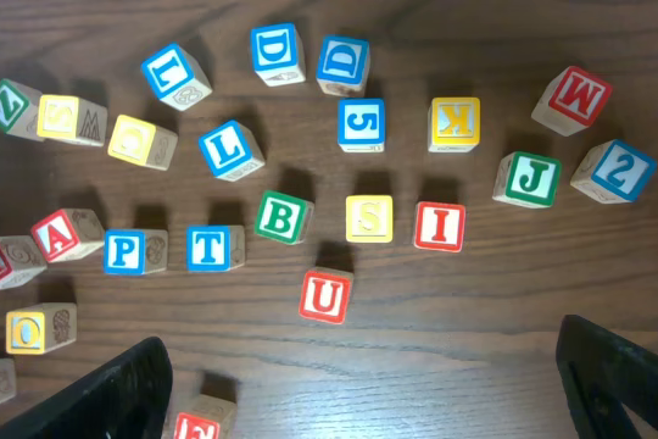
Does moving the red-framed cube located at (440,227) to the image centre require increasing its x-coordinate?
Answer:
no
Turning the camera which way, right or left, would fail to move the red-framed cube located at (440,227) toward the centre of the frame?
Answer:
left
